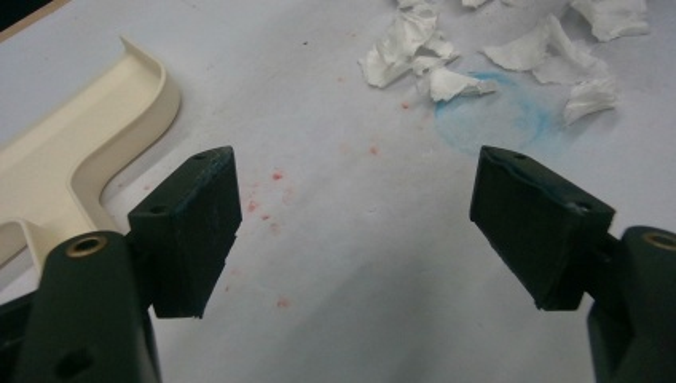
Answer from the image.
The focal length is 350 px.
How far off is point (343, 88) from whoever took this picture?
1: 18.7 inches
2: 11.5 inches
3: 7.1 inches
3
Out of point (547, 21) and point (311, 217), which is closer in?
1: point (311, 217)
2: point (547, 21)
1
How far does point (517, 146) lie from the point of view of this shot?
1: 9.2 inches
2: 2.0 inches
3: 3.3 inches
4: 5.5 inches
4
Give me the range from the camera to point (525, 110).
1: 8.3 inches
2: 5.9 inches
2
